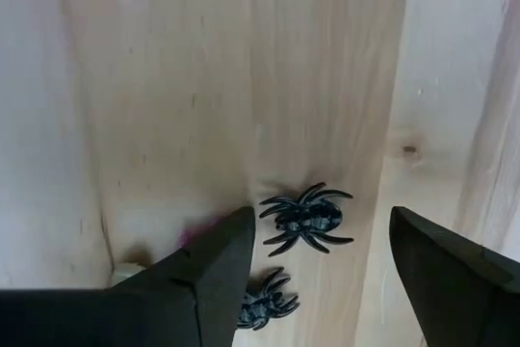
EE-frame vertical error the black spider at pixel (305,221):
up 1 millimeter
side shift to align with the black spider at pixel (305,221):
left 8 millimeters
